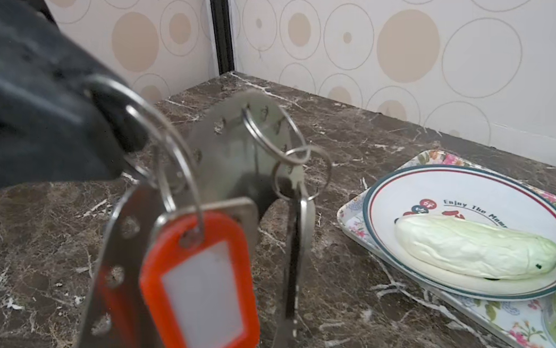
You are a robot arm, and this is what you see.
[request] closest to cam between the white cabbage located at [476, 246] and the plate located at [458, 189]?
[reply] white cabbage
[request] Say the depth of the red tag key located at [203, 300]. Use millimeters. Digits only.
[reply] 63
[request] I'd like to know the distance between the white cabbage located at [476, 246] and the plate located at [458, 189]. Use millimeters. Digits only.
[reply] 136
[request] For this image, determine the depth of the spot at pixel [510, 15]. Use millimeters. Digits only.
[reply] 529
